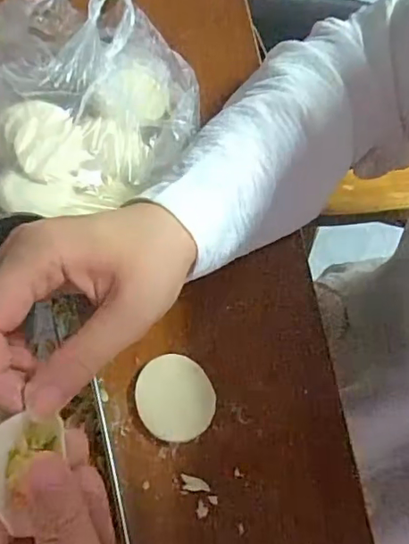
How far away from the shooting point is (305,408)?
32.9cm

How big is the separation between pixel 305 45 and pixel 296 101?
57 millimetres

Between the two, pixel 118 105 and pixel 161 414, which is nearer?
pixel 161 414

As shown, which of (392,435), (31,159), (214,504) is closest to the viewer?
(214,504)

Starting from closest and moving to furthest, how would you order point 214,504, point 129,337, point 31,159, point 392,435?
point 129,337 < point 214,504 < point 31,159 < point 392,435

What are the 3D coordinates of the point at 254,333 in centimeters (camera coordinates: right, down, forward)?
(3.2, 3.9, 35.1)

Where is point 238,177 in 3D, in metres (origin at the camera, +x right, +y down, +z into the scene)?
(0.019, -0.053, 0.304)

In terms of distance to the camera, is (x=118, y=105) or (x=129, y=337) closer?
(x=129, y=337)

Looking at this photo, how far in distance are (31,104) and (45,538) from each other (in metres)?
0.278

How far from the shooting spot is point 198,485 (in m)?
0.307

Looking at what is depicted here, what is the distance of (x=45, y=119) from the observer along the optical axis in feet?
1.171

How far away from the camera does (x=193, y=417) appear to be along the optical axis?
311mm

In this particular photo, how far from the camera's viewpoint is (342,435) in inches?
12.62

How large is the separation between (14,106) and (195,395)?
22.8cm

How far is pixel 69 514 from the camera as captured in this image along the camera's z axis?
199mm

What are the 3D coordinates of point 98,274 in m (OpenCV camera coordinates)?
(-0.047, 0.001, 0.239)

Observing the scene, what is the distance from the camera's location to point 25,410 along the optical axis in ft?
0.725

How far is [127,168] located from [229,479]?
0.673ft

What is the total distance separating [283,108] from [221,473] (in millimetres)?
217

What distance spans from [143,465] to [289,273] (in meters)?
0.151

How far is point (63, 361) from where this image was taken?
23.1 centimetres

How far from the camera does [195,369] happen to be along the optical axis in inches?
12.88

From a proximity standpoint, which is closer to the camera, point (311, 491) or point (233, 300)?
point (311, 491)
